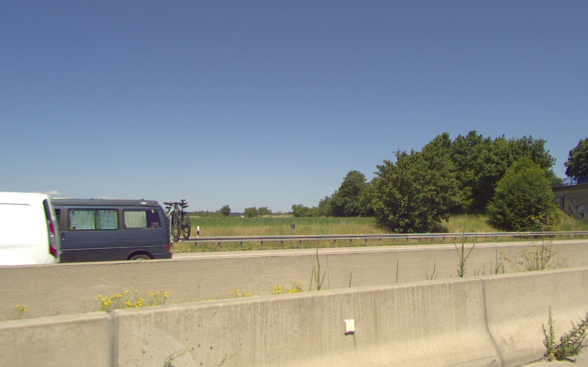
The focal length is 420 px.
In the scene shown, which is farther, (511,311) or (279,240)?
(279,240)

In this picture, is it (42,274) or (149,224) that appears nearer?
(42,274)

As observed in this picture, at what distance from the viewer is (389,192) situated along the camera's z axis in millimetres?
37449

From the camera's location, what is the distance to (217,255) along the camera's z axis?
16.8ft

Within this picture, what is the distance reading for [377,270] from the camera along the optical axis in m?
6.47

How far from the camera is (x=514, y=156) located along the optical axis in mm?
60337

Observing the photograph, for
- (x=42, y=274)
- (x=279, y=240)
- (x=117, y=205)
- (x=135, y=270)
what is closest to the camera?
(x=42, y=274)

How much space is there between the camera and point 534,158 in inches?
2334

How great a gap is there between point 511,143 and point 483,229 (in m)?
31.5

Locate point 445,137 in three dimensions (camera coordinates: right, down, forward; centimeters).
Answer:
(2810, -816, 7941)

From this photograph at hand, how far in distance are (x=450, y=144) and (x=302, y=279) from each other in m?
74.1

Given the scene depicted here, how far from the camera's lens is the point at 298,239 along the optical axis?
29.7 meters

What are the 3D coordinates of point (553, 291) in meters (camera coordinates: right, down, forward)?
(3.06, 1.23, 4.98)

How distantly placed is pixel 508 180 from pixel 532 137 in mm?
19746

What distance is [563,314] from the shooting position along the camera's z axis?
16.3 ft

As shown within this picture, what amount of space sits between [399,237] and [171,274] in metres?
27.3

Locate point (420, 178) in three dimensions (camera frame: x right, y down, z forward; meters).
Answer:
(11.24, -0.37, 37.85)

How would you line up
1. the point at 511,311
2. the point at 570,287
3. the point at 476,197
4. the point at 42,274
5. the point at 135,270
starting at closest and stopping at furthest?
the point at 511,311
the point at 42,274
the point at 135,270
the point at 570,287
the point at 476,197

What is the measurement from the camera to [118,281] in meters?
4.44

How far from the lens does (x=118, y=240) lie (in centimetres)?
667

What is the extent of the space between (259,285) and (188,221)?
2.58 metres

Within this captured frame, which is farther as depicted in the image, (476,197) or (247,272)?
(476,197)

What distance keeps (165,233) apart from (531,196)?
4573 centimetres
